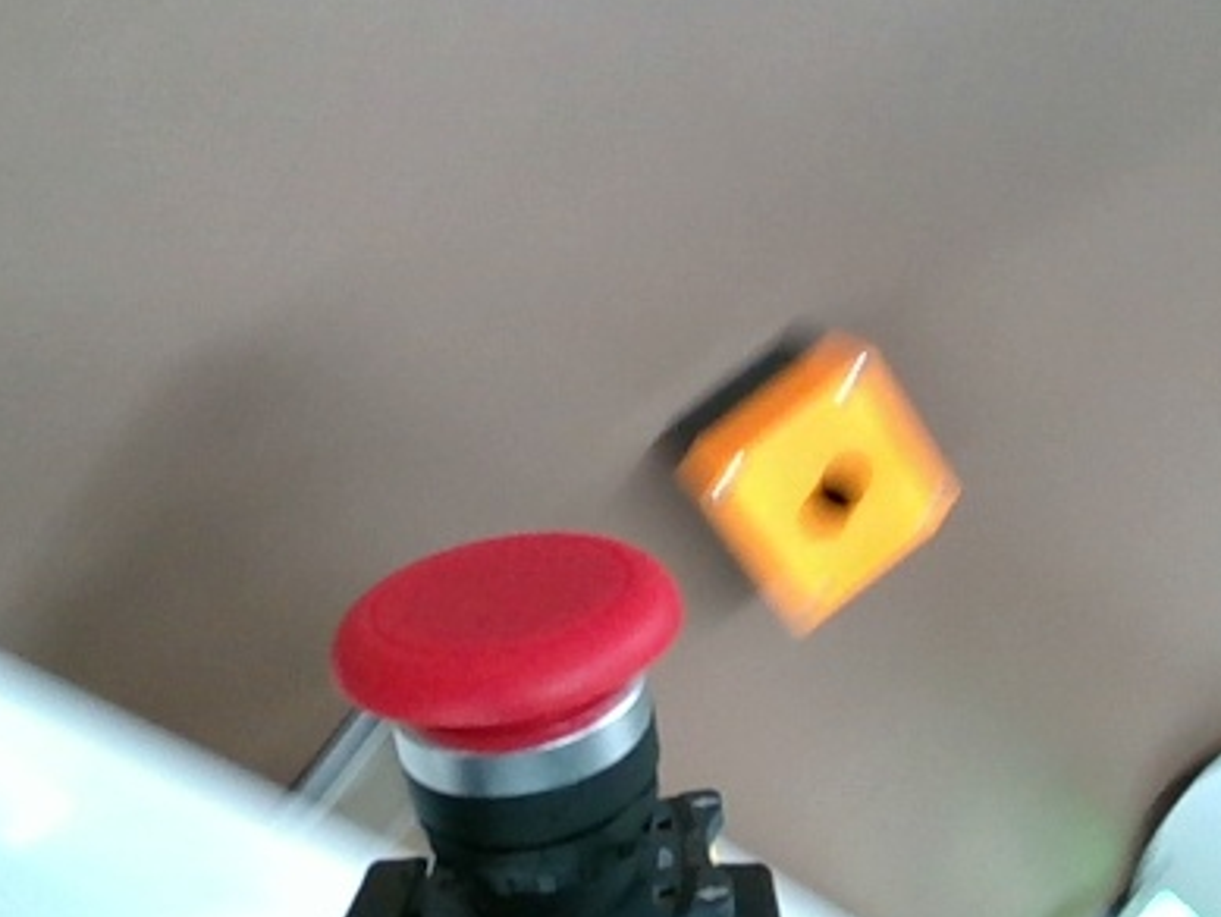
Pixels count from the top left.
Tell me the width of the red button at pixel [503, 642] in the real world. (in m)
Around 0.039 m, I'd say.
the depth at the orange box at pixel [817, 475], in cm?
Estimated at 45.9 cm.
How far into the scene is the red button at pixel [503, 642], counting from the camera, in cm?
Maybe 13.2 cm.
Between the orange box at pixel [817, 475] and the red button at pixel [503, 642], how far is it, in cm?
33.7 cm or so.
